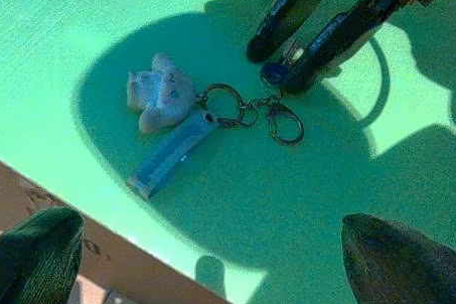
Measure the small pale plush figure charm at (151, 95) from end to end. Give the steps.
Physical size ≈ 3.6 cm
Edges: (129, 107), (188, 77)
Size in the image = sqrt((188 - 129)^2 + (107 - 77)^2) = 66 px
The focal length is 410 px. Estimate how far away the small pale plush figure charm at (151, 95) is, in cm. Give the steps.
Depth = focal length * physical size / size in the image = 410 * 3.6 / 66 = 22.4 cm
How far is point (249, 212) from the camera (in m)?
0.212
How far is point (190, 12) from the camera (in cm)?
26.6
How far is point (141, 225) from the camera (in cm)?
20.1
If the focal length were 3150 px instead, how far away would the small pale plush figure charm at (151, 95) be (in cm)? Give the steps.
Depth = focal length * physical size / size in the image = 3150 * 3.6 / 66 = 171.8 cm
